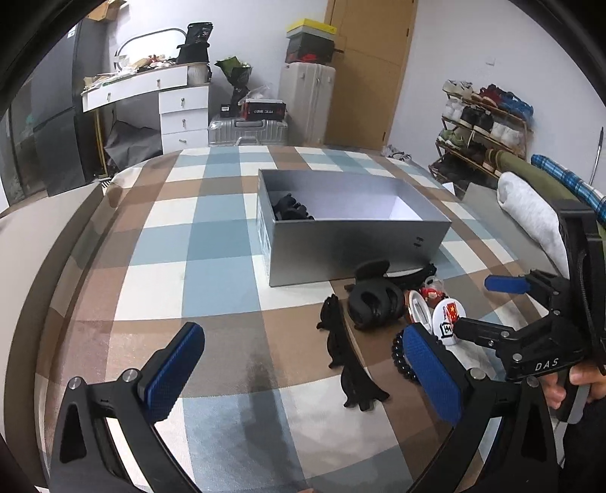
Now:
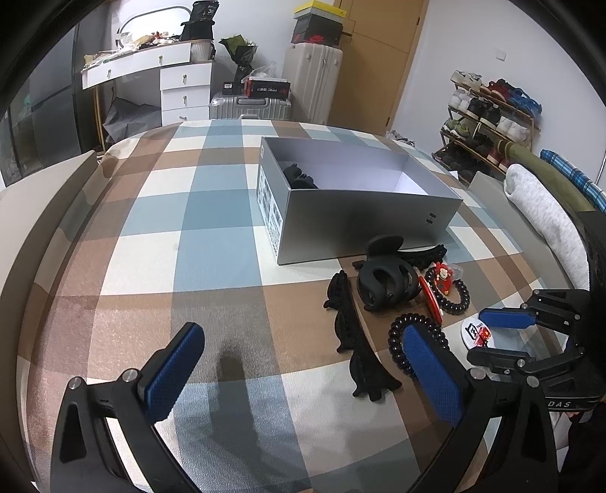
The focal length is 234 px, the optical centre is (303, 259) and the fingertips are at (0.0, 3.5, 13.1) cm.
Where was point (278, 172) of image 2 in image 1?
[269, 206]
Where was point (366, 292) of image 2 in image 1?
[356, 313]
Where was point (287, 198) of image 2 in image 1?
[273, 230]
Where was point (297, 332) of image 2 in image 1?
[293, 351]
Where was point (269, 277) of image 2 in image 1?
[266, 302]
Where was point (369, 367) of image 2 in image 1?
[359, 381]
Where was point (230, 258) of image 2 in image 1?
[231, 286]
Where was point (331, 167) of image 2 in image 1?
[326, 195]
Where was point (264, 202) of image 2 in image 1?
[261, 231]
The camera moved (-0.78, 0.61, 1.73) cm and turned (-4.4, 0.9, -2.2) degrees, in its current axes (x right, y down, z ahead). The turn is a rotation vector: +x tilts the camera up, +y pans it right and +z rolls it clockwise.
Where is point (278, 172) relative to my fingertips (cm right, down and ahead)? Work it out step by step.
Match in image 1: (269, 206)
Lens distortion: too large to triangulate
Depth ~ 14.5 cm
Right of the camera ~ -1.6 cm
Down from the camera ~ -5.7 cm
From the fingertips = (right, down, depth) - fingertips = (-1.6, -5.7, 14.5) - (0.0, 3.5, 13.1) = (-1.6, -9.2, 1.4) cm
Would the fingertips close on that exact spot? no
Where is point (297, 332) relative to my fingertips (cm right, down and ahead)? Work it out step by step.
Match in image 1: (293, 351)
Lens distortion: too large to triangulate
Depth ~ 14.0 cm
Right of the camera = (x - centre x) * depth / focal length = (297 - 303) * 14.0 / 234 = -0.4 cm
Down from the camera = (y - centre y) * depth / focal length = (332 - 259) * 14.0 / 234 = 4.4 cm
From the fingertips = (right, down, depth) - fingertips = (-0.4, 4.4, 14.0) - (0.0, 3.5, 13.1) = (-0.4, 0.9, 0.9) cm
Would the fingertips close on that exact spot? maybe
